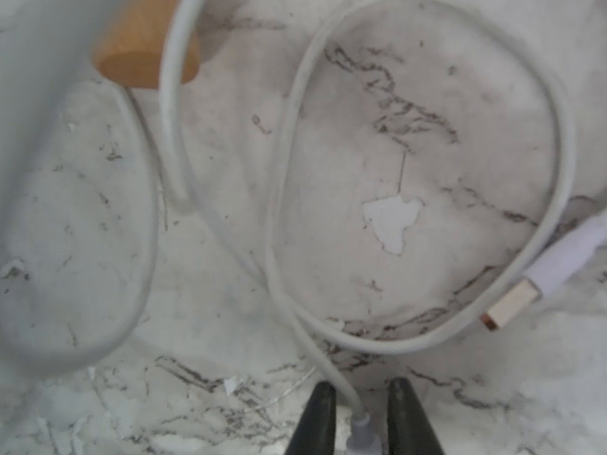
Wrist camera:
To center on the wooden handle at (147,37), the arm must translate left.
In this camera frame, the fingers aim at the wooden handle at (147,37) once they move up.
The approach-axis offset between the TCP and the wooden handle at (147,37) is 0.014 m.
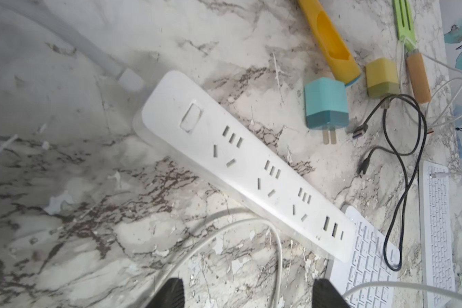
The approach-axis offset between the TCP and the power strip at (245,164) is 0.081 m.
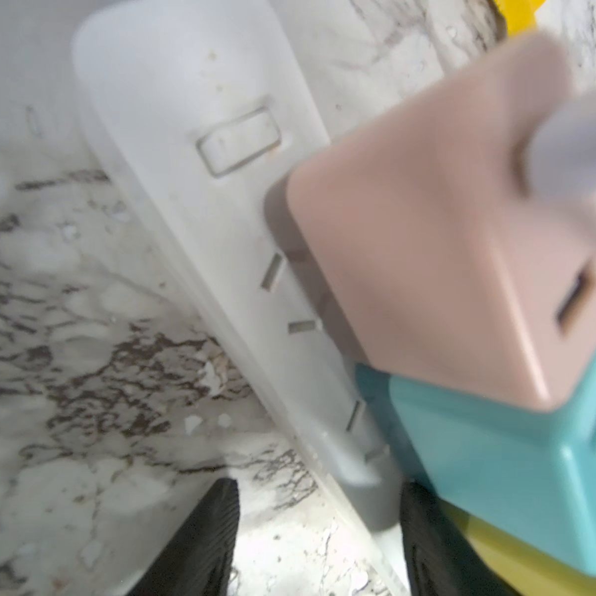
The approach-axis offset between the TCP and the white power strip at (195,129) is 0.023 m.
